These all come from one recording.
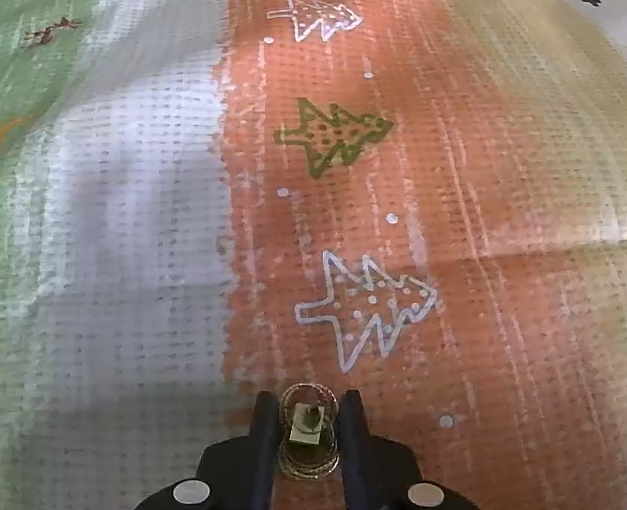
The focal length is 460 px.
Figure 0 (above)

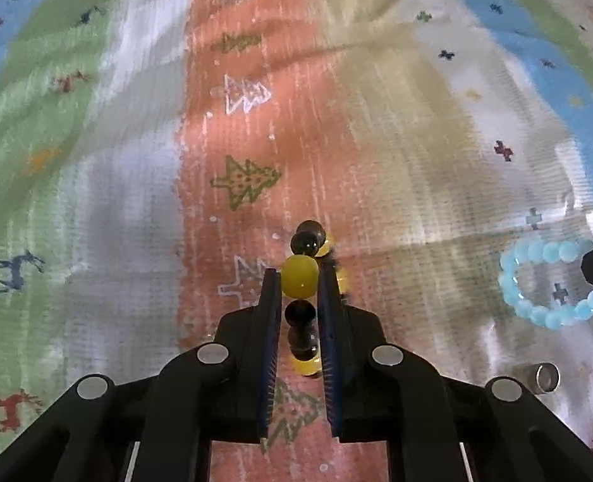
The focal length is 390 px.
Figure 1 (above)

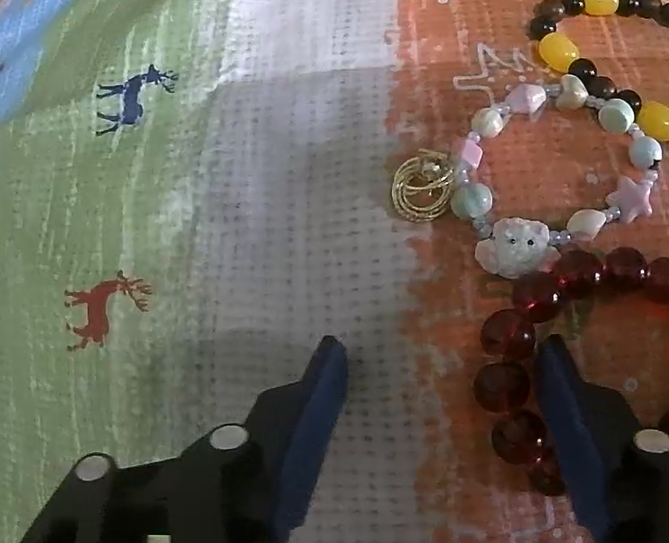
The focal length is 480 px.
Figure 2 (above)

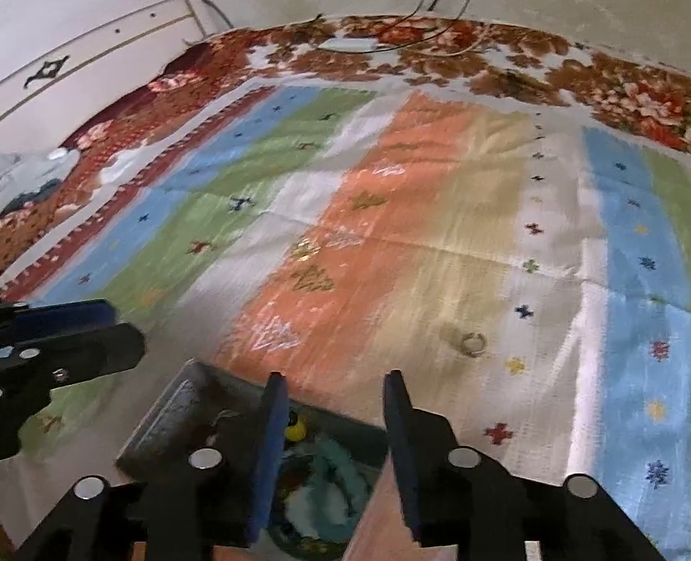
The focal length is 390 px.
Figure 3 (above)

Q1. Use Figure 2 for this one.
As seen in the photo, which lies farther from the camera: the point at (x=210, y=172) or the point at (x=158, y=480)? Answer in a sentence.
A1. The point at (x=210, y=172) is the more distant one.

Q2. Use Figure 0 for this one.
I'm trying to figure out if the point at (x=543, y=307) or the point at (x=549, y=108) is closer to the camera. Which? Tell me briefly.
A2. Closer: the point at (x=543, y=307)

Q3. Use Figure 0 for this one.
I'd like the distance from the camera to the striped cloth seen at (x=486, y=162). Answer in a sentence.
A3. I'd estimate 15.8 centimetres.

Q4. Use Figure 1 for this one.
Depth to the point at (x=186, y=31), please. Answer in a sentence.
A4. I'd say 28.7 centimetres.

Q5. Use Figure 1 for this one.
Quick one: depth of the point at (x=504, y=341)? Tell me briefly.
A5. Depth: 20.1 centimetres.

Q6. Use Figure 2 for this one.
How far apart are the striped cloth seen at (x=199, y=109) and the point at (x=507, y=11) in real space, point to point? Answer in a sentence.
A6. It comes to 11.7 centimetres.

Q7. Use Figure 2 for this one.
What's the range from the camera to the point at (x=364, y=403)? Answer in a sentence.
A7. That's 12.0 centimetres.

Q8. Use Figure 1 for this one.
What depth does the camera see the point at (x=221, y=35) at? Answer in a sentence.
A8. I'd estimate 28.8 centimetres.

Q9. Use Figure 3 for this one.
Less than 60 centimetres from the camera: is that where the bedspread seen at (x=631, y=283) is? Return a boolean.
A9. true

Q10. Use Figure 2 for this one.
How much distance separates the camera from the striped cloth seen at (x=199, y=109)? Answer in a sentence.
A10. It's roughly 16.0 centimetres from the lens.

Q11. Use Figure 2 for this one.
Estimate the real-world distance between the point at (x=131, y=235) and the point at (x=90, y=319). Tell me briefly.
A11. Estimated: 3.1 centimetres.

